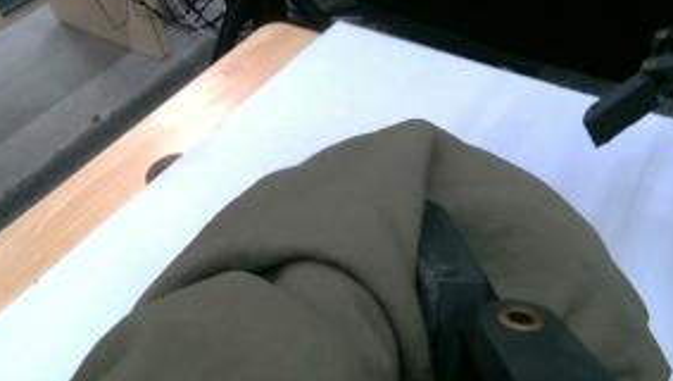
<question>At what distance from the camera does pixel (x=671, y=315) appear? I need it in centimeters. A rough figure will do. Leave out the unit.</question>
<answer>32</answer>
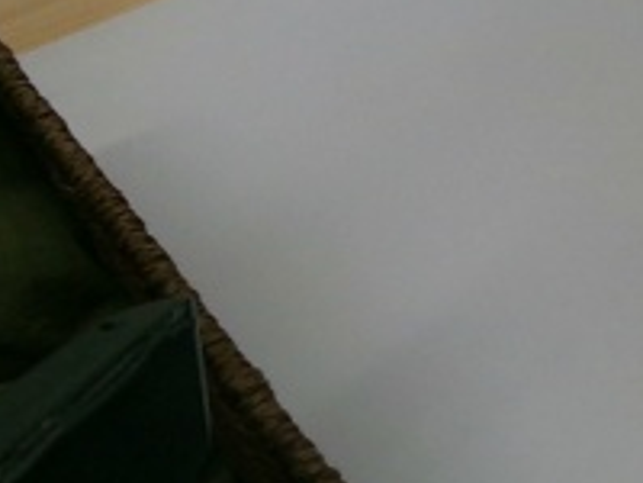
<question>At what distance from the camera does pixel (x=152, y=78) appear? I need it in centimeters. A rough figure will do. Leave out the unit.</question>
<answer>38</answer>
